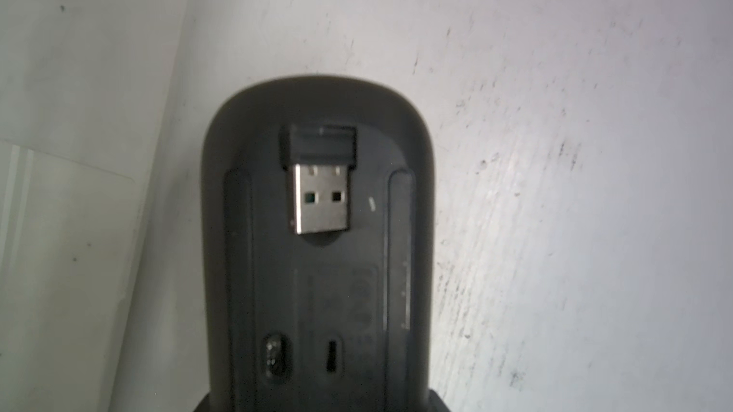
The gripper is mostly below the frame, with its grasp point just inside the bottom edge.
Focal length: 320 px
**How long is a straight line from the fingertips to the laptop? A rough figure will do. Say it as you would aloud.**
sixteen centimetres

